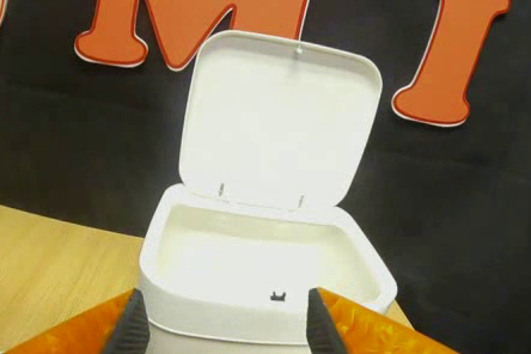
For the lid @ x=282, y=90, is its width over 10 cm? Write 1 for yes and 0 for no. 1
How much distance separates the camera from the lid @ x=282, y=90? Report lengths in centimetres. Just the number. 36
